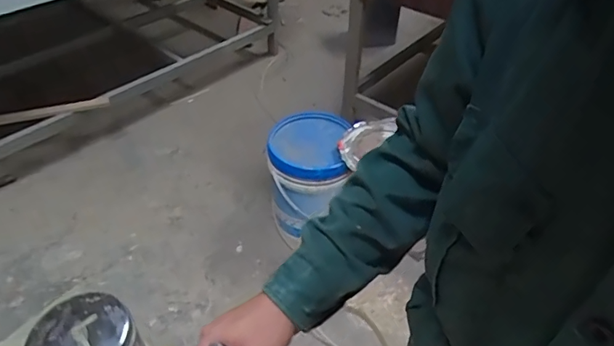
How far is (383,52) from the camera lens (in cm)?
244.0

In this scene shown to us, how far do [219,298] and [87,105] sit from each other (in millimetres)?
999

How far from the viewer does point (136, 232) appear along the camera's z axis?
5.537ft

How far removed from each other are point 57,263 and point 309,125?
3.139 ft

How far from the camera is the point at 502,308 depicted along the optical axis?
27.4 cm

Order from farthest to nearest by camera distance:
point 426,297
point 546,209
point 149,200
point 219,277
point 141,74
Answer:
point 141,74
point 149,200
point 219,277
point 426,297
point 546,209

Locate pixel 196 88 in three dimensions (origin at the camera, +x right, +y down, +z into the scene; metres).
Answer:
(-0.552, -0.422, 2.335)

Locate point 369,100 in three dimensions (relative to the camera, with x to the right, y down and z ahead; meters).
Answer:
(0.265, -0.309, 1.986)

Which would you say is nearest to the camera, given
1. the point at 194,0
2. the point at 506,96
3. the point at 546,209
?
the point at 546,209

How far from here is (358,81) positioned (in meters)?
1.964

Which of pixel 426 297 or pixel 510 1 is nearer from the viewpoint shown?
pixel 510 1

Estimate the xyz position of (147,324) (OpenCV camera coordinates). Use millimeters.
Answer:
(-484, 458, 1422)

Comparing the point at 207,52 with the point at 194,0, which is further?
the point at 194,0

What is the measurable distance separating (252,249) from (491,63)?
4.631 feet

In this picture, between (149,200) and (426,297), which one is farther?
(149,200)

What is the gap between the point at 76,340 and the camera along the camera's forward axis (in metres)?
0.345

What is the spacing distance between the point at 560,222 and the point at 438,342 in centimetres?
19.4

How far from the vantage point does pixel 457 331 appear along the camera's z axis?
323 millimetres

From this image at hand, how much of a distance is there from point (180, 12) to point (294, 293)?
2.468 metres

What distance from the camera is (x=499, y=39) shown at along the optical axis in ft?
0.956

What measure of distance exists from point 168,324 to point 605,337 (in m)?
1.411

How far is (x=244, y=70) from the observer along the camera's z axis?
243.7 cm

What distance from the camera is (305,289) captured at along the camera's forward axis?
441 millimetres
